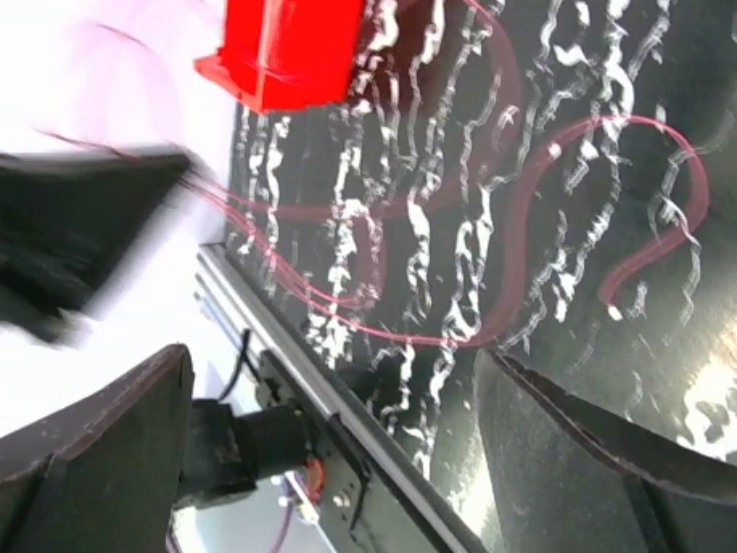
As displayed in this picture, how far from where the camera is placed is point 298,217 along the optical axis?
22.75 inches

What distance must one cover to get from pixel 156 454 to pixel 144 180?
0.606ft

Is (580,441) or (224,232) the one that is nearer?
(580,441)

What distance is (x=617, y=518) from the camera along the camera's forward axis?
75 millimetres

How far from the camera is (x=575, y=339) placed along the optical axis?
0.342 metres

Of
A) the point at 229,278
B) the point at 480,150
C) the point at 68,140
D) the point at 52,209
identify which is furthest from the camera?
the point at 229,278

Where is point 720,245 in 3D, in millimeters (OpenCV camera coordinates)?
(150, -13, 275)

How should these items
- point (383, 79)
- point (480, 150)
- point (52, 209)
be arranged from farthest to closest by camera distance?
point (383, 79) → point (480, 150) → point (52, 209)

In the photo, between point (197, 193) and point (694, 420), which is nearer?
point (694, 420)

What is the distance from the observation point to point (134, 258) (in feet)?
0.907

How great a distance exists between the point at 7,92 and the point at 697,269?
0.615 metres

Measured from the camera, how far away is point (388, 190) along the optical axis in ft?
1.518

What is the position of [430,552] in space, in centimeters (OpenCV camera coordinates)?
(4.6, 20.5, 46.8)

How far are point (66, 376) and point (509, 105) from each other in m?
0.685

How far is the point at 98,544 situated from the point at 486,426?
8.1cm

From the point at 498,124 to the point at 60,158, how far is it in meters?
0.235

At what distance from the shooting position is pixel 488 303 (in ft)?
1.290

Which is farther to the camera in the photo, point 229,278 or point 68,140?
point 229,278

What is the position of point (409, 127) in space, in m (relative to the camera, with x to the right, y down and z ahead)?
(0.028, -0.102, 0.433)

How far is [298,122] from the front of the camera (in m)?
0.557

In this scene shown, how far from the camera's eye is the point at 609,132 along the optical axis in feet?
1.022

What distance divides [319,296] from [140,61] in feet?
1.063

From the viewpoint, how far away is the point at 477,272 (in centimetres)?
39.8
